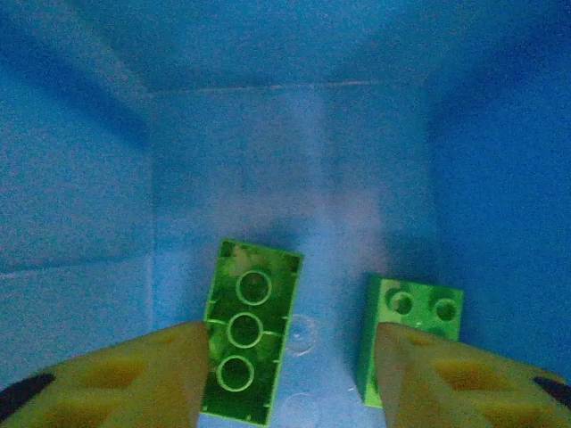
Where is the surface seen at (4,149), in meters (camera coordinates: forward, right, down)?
(0.076, -0.062, -0.014)

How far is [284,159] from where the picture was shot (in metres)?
0.15

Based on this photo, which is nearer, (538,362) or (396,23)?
(538,362)

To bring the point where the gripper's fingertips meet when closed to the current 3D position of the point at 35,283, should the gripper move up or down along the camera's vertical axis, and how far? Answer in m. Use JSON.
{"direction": "up", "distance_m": 0.017}

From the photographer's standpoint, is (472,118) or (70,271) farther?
(472,118)

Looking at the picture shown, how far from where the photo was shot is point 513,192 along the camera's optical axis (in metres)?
0.10

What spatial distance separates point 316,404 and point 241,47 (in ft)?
0.48

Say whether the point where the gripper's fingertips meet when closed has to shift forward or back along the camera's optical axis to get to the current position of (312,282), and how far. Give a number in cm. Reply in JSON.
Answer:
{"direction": "forward", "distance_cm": 5.7}

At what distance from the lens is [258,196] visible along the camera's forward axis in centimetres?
15.3

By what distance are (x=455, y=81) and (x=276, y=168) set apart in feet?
0.26

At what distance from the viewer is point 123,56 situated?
126mm

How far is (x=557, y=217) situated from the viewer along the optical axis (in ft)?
0.30

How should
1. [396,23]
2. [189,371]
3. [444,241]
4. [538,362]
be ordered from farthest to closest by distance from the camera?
1. [444,241]
2. [396,23]
3. [538,362]
4. [189,371]

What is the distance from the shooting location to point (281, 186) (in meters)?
0.15

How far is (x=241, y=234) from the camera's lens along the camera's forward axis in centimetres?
15.3

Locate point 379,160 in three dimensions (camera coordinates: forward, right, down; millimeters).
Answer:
(153, 42, -24)

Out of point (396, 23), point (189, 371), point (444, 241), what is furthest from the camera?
point (444, 241)

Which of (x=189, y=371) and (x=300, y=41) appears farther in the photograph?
(x=300, y=41)

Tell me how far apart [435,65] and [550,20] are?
0.167 feet

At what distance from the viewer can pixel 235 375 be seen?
5.13 inches

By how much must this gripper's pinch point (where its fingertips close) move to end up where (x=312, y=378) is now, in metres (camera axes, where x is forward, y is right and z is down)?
(0.055, 0.010, 0.036)

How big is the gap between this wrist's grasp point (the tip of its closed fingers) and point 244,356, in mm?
41

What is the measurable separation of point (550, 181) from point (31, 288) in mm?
136

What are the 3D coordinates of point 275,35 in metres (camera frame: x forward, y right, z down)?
(0.123, -0.004, -0.064)

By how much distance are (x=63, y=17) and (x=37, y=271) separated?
7.1 centimetres

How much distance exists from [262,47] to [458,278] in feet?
0.38

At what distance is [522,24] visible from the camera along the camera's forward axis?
0.10 metres
